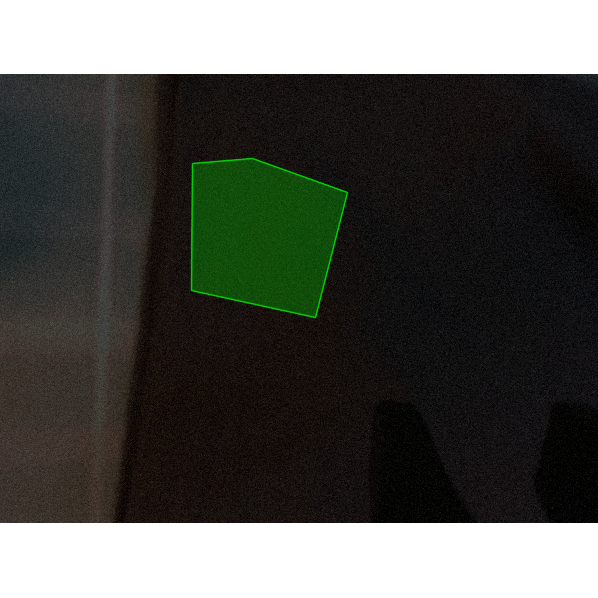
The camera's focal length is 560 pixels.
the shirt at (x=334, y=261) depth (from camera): 8.4 inches.
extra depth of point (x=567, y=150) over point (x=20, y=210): 3.6 inches.
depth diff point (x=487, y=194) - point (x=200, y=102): 2.3 inches.
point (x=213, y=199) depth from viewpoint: 7.4 inches.
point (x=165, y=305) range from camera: 7.4 inches.
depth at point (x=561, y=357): 10.8 inches.
